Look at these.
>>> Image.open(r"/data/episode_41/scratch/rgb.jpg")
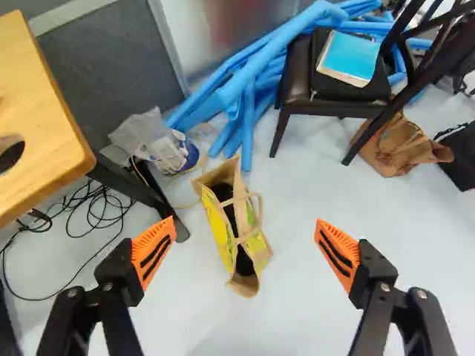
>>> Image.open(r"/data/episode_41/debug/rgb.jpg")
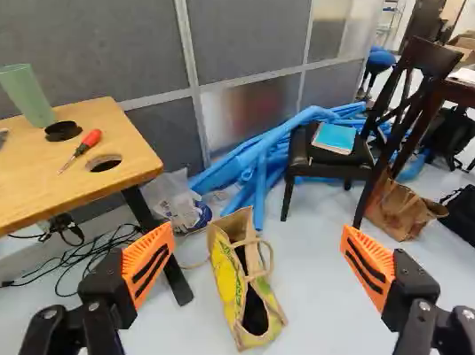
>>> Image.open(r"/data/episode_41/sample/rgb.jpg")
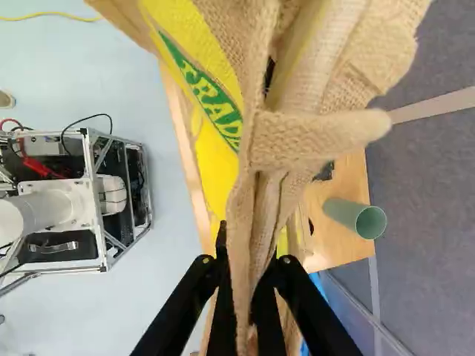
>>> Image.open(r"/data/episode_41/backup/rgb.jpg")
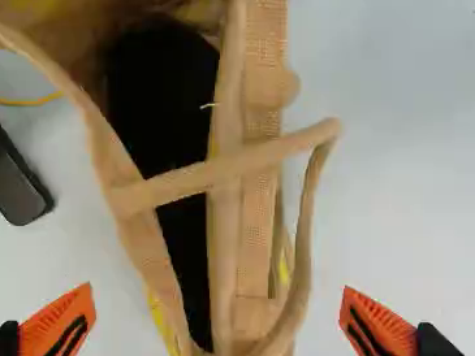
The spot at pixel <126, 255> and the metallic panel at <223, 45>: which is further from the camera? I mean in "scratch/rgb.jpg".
The metallic panel at <223, 45>.

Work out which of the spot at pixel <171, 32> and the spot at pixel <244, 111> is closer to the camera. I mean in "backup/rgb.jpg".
The spot at pixel <244, 111>.

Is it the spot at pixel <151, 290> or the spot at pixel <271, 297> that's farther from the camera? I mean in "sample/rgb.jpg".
The spot at pixel <151, 290>.

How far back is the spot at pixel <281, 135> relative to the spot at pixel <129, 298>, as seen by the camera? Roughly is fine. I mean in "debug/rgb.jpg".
Approx. 105 centimeters.

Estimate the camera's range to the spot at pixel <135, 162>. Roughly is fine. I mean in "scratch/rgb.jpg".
Approx. 100 centimeters.

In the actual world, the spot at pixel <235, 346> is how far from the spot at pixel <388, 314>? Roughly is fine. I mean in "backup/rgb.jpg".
Approx. 11 centimeters.

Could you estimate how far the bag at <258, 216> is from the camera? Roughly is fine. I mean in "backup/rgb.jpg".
Approx. 20 centimeters.

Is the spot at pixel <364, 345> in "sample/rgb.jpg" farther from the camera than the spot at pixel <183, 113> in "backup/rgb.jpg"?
Yes.

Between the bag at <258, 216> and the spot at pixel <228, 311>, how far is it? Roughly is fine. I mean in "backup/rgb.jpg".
Approx. 7 centimeters.

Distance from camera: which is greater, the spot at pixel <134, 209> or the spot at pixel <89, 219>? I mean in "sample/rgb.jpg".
The spot at pixel <134, 209>.

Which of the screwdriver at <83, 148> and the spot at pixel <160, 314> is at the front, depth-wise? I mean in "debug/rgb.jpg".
The screwdriver at <83, 148>.

